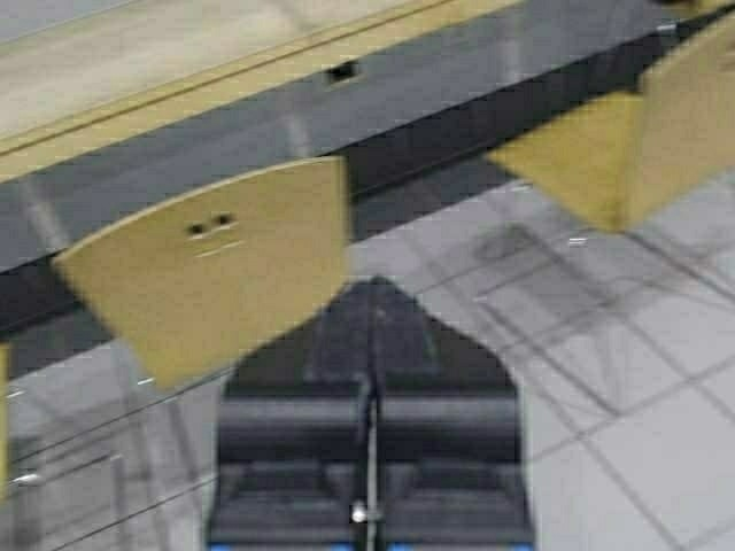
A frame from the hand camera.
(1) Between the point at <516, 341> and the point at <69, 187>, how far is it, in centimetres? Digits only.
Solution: 114.8
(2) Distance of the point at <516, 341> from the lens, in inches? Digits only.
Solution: 64.9
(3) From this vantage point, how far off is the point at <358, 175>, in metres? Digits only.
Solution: 2.135
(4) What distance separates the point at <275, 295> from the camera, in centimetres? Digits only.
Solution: 111.8
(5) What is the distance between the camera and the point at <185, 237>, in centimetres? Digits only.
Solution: 99.8
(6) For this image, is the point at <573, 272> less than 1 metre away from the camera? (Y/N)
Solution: N
